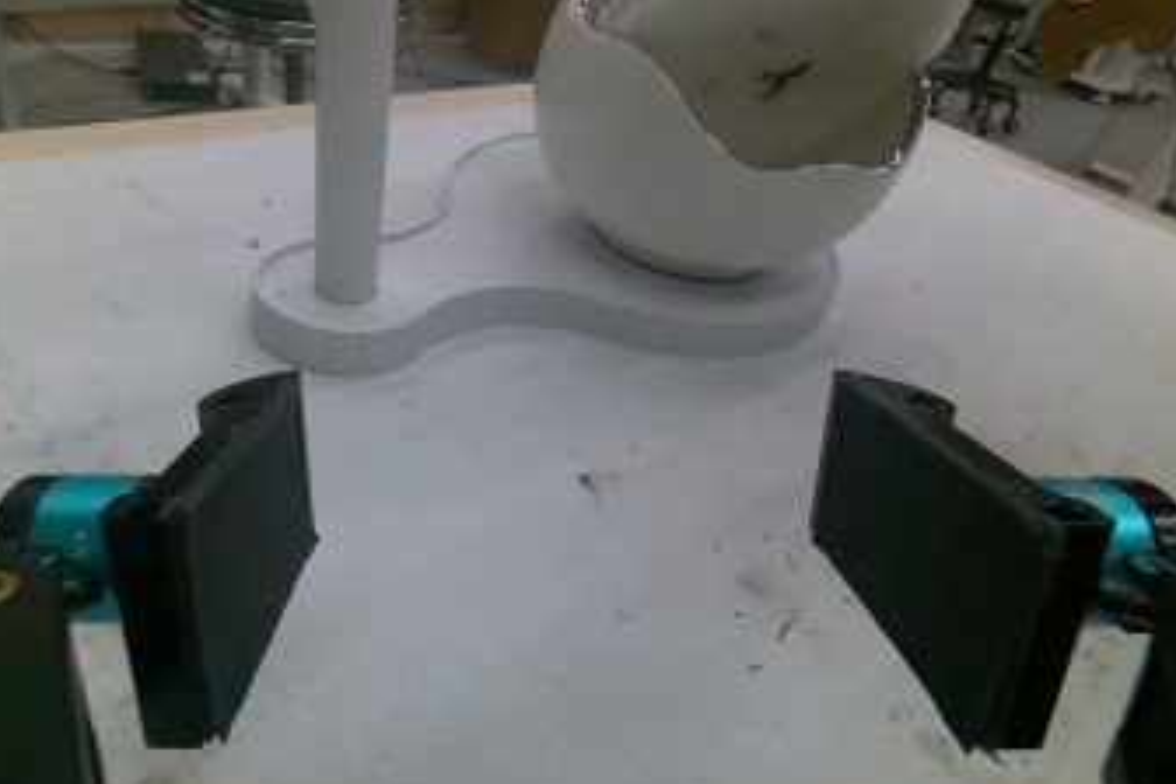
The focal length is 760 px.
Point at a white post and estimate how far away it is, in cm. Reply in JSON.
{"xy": [344, 264], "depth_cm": 23.0}
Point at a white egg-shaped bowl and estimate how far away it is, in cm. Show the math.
Location: (705, 215)
Endpoints: (538, 111), (888, 195)
Apparent size = sqrt((888 - 538)^2 + (195 - 111)^2) = 360 px
True size: about 12.1 cm
Distance = focal length * true size / apparent size = 760 * 12.1 / 360 = 25.5 cm
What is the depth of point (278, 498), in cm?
9.4
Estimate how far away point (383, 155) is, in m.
0.215
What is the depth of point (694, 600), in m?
0.186
